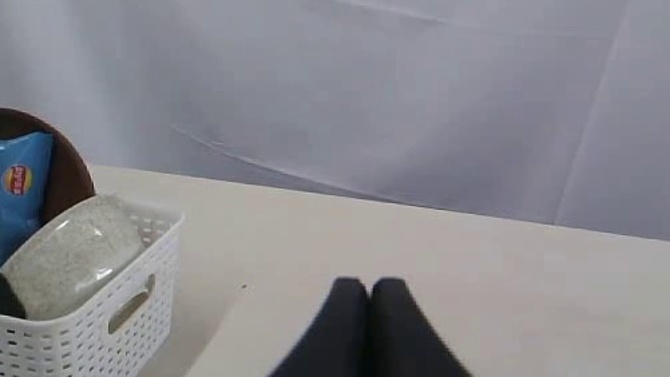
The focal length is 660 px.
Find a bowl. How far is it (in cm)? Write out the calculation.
Location: (82, 247)
Endpoints: (32, 237), (87, 300)
Size in pixels = √((87 − 32)² + (300 − 237)²) = 84 px
True size ≈ 4.6 cm
Depth = focal length × true size / size in pixels = 660 × 4.6 / 84 = 36.1 cm
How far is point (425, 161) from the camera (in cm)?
89.1
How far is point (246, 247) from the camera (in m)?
0.58
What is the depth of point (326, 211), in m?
0.64
